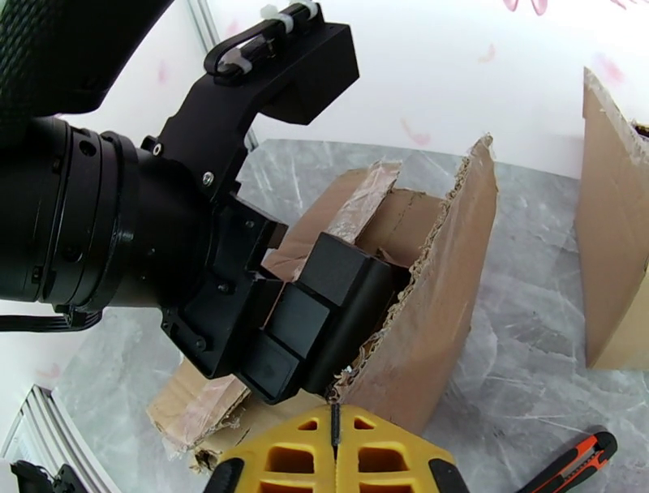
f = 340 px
Question: How far does pixel (x=543, y=378) sit from pixel (x=454, y=426)? (in centimeters) No need to be exact.
Answer: approx 10 centimetres

Question: Depth check: which is nearer the camera, pixel (x=171, y=346) or pixel (x=360, y=230)?
Answer: Pixel (x=360, y=230) is nearer.

Question: What is the Euclidean distance between pixel (x=579, y=230) and pixel (x=360, y=230)? (in centimeters) No need to be exact.
Answer: Somewhere around 34 centimetres.

Question: depth of pixel (x=454, y=426) relative to pixel (x=191, y=344), how much more
(in centimeters) No need to be exact.
Answer: By about 15 centimetres.

Question: Am I right that pixel (x=543, y=378) is closer to the camera than pixel (x=579, y=230), or not?
Answer: Yes.

Question: Tell me if pixel (x=550, y=274) is nearer to the camera than 18 centimetres.
Answer: No.

Question: What distance is there between pixel (x=550, y=274) and pixel (x=191, y=344)? (in centimeters) No need to be exact.
Answer: They're about 39 centimetres apart.

